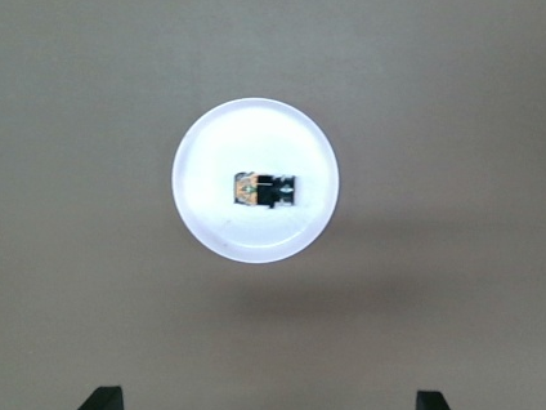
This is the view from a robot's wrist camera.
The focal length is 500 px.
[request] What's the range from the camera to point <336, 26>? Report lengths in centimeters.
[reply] 55.0 cm
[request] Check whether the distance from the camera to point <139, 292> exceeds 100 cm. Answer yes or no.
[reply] no
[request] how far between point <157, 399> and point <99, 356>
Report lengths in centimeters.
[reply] 8.9 cm
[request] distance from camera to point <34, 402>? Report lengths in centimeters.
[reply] 63.1 cm
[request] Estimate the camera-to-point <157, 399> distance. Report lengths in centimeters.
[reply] 62.3 cm
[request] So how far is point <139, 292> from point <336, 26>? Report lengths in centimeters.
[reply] 38.2 cm
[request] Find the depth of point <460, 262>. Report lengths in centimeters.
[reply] 58.1 cm
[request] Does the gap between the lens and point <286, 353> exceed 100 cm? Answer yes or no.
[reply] no
